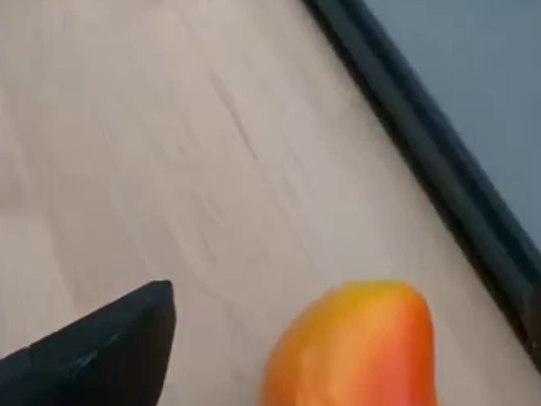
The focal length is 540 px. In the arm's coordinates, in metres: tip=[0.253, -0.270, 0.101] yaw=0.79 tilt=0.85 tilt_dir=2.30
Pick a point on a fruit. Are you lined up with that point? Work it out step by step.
Fruit: pixel (362, 395)
Spot straight below the gripper: (317, 363)
Offset right in the picture ~ 0.013 m
Offset up in the picture ~ -0.010 m
Picture right, in the arm's axes = (cos(yaw), sin(yaw)) = (cos(0.79), sin(0.79)) = (0.704, 0.710)
Picture up, in the arm's axes = (-sin(yaw), cos(yaw)) = (-0.710, 0.704)
Move = offset right * picture right + offset up * picture up = 0.013 * (0.704, 0.710) + (-0.010) * (-0.710, 0.704) = (0.016, 0.002) m
Target = tip + move = (0.253, -0.270) + (0.016, 0.002) = (0.269, -0.268) m
Distance to move = sqrt(0.016**2 + 0.002**2) = 0.016 m
Lined up (within 0.02 m)? 0.016 < 0.02, so yes
